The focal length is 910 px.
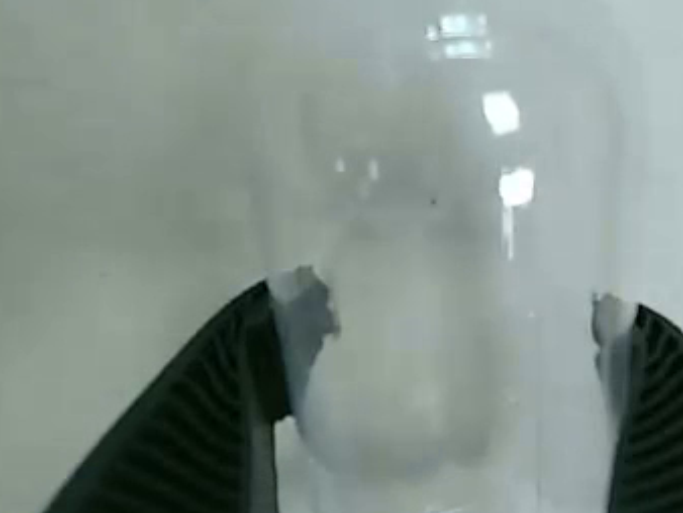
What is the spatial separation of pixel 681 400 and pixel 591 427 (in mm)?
51

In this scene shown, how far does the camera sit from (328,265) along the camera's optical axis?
0.473ft

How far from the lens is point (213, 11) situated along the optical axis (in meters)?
0.132

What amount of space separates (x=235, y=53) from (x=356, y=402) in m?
0.059

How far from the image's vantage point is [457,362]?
149 mm

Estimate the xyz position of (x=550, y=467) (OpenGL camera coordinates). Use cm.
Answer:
(3.6, -3.7, -15.7)

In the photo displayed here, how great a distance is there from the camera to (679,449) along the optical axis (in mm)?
97

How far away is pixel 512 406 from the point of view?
0.152 m

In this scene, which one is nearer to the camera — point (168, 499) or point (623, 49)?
point (168, 499)

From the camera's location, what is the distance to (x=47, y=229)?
0.141 m

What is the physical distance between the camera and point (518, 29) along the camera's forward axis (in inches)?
5.24

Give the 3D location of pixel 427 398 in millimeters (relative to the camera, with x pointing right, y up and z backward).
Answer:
(14, -24, -151)

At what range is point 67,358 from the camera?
5.85 inches

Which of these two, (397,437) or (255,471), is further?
(397,437)

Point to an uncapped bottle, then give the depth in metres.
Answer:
(451, 142), 0.137 metres

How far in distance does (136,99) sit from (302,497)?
0.071 metres

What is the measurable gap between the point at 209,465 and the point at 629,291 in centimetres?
7.8
